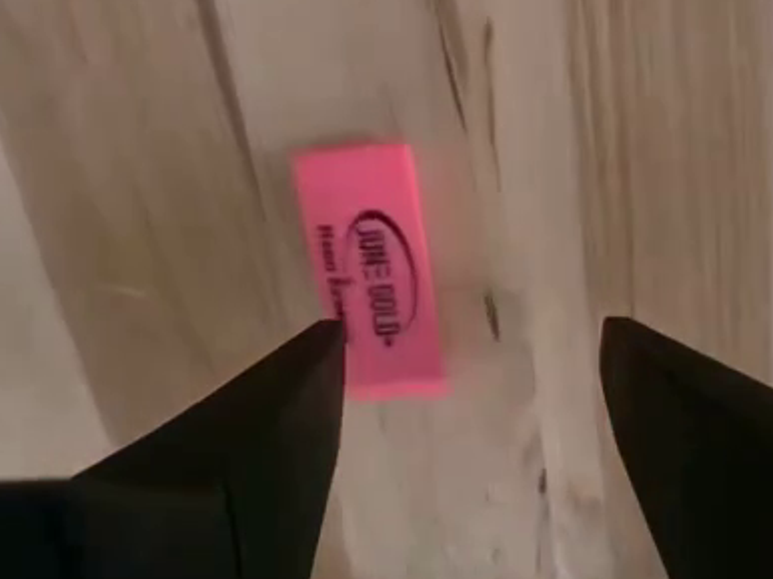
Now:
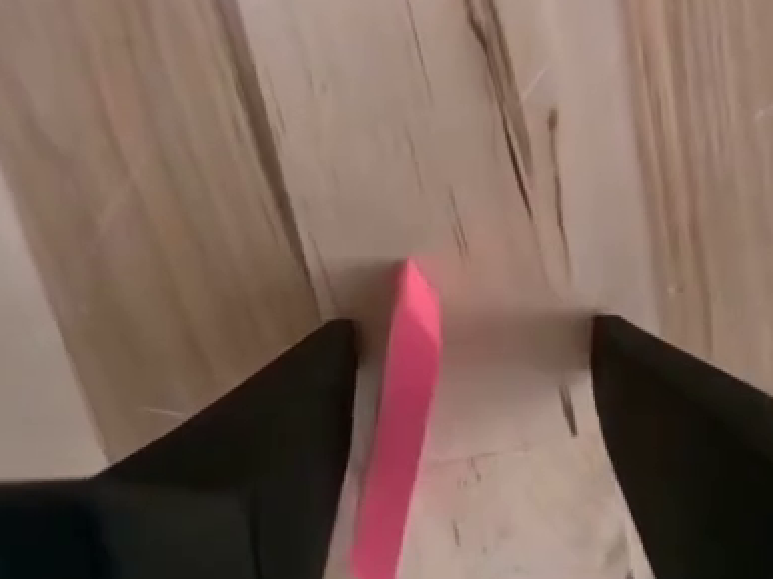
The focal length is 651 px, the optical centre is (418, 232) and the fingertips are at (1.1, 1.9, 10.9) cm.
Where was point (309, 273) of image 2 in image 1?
[251, 161]
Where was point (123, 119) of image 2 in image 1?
[85, 13]
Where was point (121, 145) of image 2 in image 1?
[79, 34]
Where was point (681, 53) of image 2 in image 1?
out of view
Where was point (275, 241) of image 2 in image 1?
[222, 133]
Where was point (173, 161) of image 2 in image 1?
[130, 53]
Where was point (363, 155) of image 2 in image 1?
[306, 52]
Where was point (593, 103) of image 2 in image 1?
[528, 16]
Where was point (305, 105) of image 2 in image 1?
[253, 2]
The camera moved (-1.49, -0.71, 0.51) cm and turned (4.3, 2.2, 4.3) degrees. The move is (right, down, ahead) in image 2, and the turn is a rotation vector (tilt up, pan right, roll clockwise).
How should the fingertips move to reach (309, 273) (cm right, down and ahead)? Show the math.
In image 1: (251, 161)
Lens distortion: small
Corrected for the turn = (251, 161) rotated by (-4.3, -2.2, -4.3) degrees = (222, 223)
Parallax in x = 222 − 309 = -87 px
Pixels from centre = 222 − 418 = -196 px
Depth = (focal length × move right − pixels from centre × move ahead) ÷ parallax = (651 × (-1.49) − (-196) × 0.51) ÷ (-87) = (-969.99 − (-99.96)) ÷ (-87) = -870.03 ÷ (-87) = 10.0 cm
Right of the camera = (x − centre x) × depth ÷ focal length = (309 − 418) × 10.0 ÷ 651 = -1.7 cm
Down from the camera = (y − centre y) × depth ÷ focal length = (273 − 232) × 10.0 ÷ 651 = 0.6 cm
From the fingertips = (right, down, depth) − fingertips = (-1.7, 0.6, 10.0) − (1.1, 1.9, 10.9) = (-2.8, -1.3, -0.9) cm
Between the fingers? maybe
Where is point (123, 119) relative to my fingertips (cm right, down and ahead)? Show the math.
In image 1: (85, 13)
Lens distortion: small
Corrected for the turn = (85, 13) rotated by (-4.3, -2.2, -4.3) degrees = (46, 88)
Parallax in x = 46 − 123 = -77 px
Pixels from centre = 46 − 418 = -372 px
Depth = (focal length × move right − pixels from centre × move ahead) ÷ parallax = (651 × (-1.49) − (-372) × 0.51) ÷ (-77) = (-969.99 − (-189.72)) ÷ (-77) = -780.27 ÷ (-77) = 10.1 cm
Right of the camera = (x − centre x) × depth ÷ focal length = (123 − 418) × 10.1 ÷ 651 = -4.6 cm
Down from the camera = (y − centre y) × depth ÷ focal length = (119 − 232) × 10.1 ÷ 651 = -1.8 cm
From the fingertips = (right, down, depth) − fingertips = (-4.6, -1.8, 10.1) − (1.1, 1.9, 10.9) = (-5.7, -3.7, -0.8) cm
Between the fingers? no
